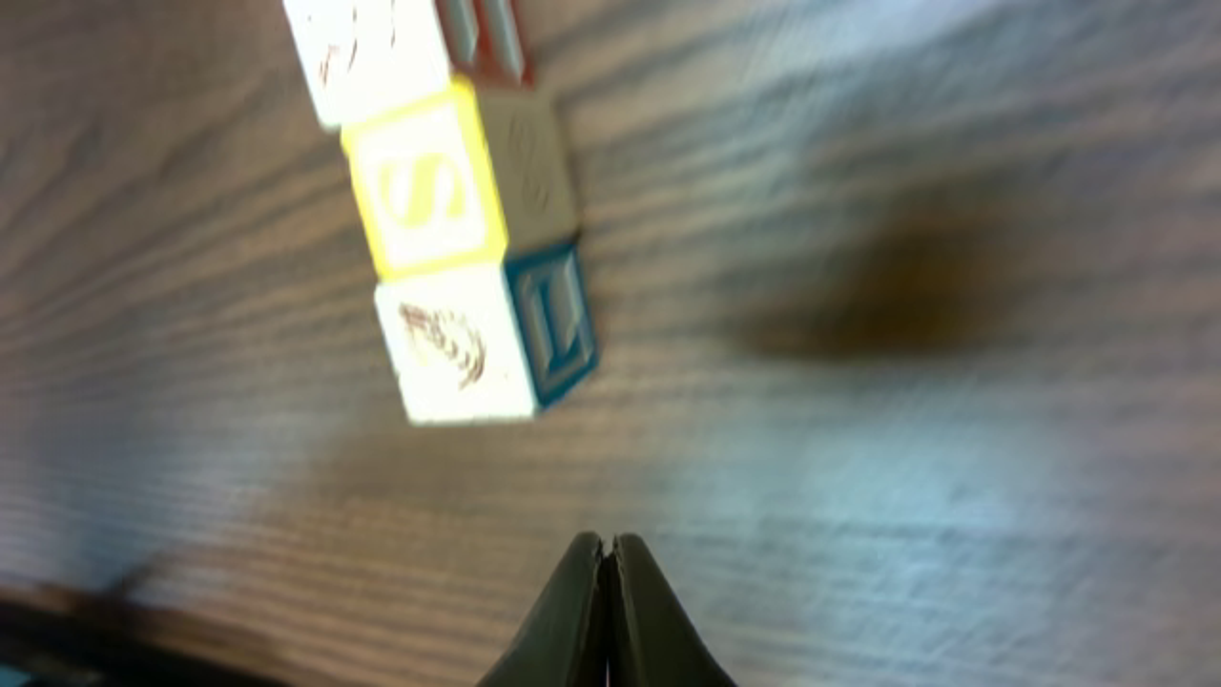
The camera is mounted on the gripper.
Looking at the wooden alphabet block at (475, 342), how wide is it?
Around 3 centimetres
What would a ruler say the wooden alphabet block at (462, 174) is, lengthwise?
Around 4 centimetres
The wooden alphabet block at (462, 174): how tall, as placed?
Around 3 centimetres
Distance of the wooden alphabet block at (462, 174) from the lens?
Around 11 centimetres
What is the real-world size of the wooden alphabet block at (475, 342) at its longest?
Around 4 centimetres
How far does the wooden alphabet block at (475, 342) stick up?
Around 3 centimetres
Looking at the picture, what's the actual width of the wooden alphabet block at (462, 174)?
Around 3 centimetres
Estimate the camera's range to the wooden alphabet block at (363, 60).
Around 11 centimetres
